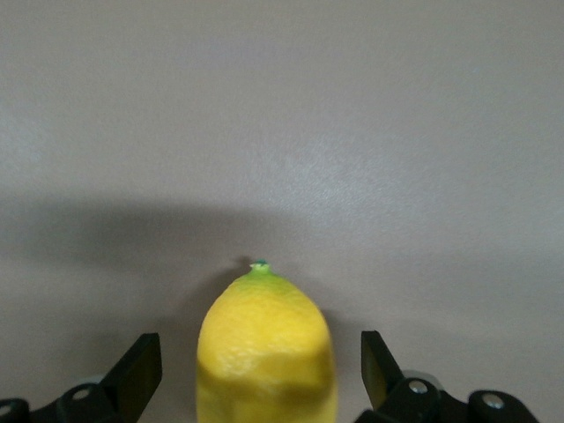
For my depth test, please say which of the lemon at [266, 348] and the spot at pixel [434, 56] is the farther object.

spot at pixel [434, 56]

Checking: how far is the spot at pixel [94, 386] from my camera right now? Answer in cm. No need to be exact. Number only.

11

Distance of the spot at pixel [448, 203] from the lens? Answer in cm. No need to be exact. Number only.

18

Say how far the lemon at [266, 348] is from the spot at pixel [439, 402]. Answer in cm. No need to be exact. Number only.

6

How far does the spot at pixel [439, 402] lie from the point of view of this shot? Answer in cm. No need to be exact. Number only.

10

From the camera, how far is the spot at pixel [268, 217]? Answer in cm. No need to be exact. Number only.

17

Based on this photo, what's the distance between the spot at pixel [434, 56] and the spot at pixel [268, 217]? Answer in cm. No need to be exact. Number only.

12

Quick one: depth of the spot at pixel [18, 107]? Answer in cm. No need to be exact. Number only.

16

